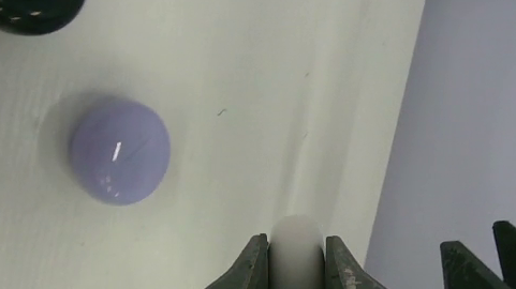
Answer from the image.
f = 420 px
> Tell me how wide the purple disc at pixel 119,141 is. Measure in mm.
45
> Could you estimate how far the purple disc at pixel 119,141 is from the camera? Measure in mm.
180
